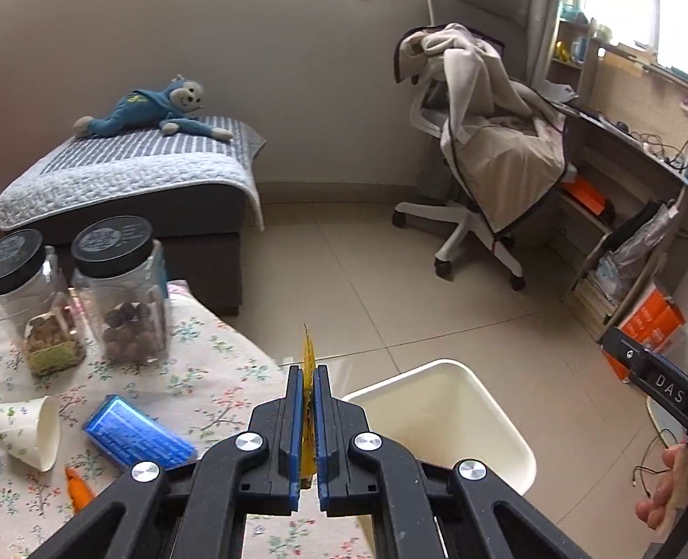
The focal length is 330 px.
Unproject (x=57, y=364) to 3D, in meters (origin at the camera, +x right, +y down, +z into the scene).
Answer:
(-0.350, 0.102, 0.287)

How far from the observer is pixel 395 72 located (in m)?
0.931

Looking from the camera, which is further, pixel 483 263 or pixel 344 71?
pixel 483 263

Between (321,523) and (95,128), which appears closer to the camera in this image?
(321,523)

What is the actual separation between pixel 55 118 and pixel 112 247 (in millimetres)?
997

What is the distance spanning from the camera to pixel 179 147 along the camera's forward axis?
0.581m

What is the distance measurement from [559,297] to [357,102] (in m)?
1.106

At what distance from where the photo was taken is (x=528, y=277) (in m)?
1.219

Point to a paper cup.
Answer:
(27,433)

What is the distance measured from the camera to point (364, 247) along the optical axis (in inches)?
44.39

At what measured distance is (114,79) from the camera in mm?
736

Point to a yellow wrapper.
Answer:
(310, 360)

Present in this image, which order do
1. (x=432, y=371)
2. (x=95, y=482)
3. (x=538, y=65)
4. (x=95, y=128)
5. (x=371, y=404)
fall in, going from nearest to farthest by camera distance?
(x=95, y=482) < (x=371, y=404) < (x=432, y=371) < (x=95, y=128) < (x=538, y=65)

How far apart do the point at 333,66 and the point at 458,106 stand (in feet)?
1.721

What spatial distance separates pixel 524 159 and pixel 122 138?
1010mm

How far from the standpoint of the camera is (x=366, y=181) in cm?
137.1

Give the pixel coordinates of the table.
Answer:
(207, 370)

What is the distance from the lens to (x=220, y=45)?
0.823 meters

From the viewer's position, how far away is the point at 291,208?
4.143ft

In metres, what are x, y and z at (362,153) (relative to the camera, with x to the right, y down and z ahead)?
(0.080, -0.507, 1.277)
